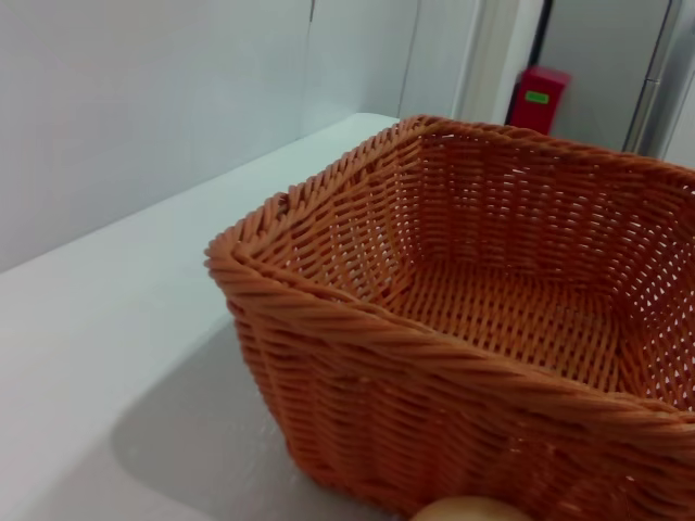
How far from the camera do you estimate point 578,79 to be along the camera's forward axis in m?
1.78

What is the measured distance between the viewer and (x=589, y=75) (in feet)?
5.78

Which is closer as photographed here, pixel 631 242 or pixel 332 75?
pixel 631 242

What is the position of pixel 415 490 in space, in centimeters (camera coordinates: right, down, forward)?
(2.7, 8.2, 23.9)

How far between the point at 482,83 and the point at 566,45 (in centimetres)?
57.5

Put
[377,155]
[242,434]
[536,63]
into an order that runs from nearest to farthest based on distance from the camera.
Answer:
1. [242,434]
2. [377,155]
3. [536,63]

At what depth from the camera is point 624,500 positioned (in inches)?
7.62

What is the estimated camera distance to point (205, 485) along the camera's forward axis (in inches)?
10.51

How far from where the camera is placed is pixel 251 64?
0.57 metres

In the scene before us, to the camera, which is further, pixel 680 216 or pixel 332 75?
pixel 332 75

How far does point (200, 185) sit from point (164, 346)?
9.19 inches

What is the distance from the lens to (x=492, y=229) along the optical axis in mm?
437

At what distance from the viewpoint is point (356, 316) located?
0.20m

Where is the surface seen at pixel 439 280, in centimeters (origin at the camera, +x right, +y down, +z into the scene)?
(6.3, 1.1, 42.0)

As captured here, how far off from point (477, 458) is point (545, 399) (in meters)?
0.04

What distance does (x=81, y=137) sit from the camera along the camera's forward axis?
1.342ft

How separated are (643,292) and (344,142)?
407mm

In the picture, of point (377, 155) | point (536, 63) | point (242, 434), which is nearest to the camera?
point (242, 434)

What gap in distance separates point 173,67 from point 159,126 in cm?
4.2

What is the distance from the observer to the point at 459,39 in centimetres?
116.6

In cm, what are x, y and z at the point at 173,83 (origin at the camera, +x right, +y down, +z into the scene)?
(-12.0, -12.9, 47.7)

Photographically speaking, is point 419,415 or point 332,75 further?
point 332,75

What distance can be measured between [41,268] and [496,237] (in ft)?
0.93
